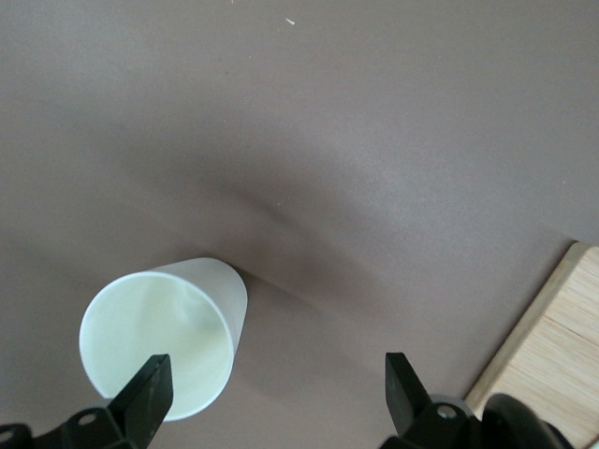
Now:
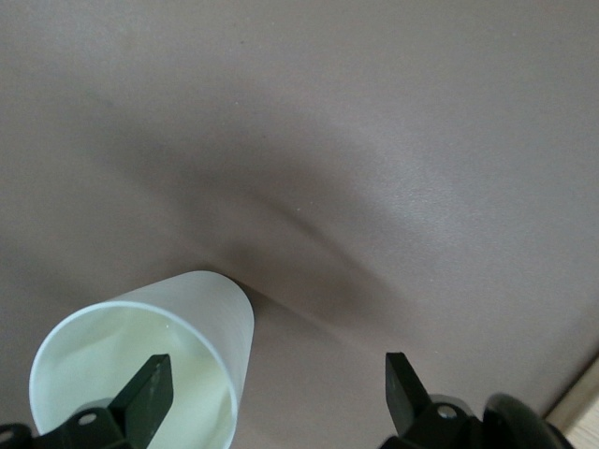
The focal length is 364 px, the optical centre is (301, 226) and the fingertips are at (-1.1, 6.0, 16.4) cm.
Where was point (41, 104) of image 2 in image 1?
[67, 129]
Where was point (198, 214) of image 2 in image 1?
[198, 212]
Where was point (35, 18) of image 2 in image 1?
[60, 62]
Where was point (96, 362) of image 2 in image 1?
[124, 330]
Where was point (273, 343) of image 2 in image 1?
[265, 315]
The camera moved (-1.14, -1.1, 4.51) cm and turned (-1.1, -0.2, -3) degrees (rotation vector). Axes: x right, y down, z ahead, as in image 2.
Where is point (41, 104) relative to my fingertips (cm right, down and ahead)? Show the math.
In image 1: (67, 129)
Lens distortion: small
Without the rotation = (67, 129) rotated by (1.1, 0.2, 3) degrees = (73, 110)
Disparity in x = 73 - 41 = 32 px
Pixels from centre = 73 - 301 = -228 px
Depth = (focal length * move right - pixels from centre * move ahead) / disparity = (364 * (-1.14) - (-228) * 4.51) / 32 = (-414.96 - (-1028.28)) / 32 = 613.32 / 32 = 19.2 cm
Right of the camera ~ -13.9 cm
Down from the camera ~ -6.5 cm
Offset = (right, down, depth) - fingertips = (-13.9, -6.5, 19.2) - (-1.1, 6.0, 16.4) = (-12.8, -12.5, 2.8) cm
Between the fingers? no
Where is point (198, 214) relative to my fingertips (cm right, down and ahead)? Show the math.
In image 1: (198, 212)
Lens distortion: small
Without the rotation = (198, 212) rotated by (1.1, 0.2, 3) degrees = (200, 200)
Disparity in y = 200 - 214 = -14 px
Pixels from centre = 200 - 226 = -26 px
Depth = (focal length * move down - pixels from centre * move ahead) / disparity = (364 * (-1.1) - (-26) * 4.51) / (-14) = (-400.4 - (-117.26)) / (-14) = -283.14 / (-14) = 20.2 cm
Right of the camera = (x - centre x) * depth / focal length = (198 - 301) * 20.2 / 364 = -5.7 cm
Down from the camera = (y - centre y) * depth / focal length = (214 - 226) * 20.2 / 364 = -0.7 cm
Offset = (right, down, depth) - fingertips = (-5.7, -0.7, 20.2) - (-1.1, 6.0, 16.4) = (-4.6, -6.7, 3.8) cm
Between the fingers? no
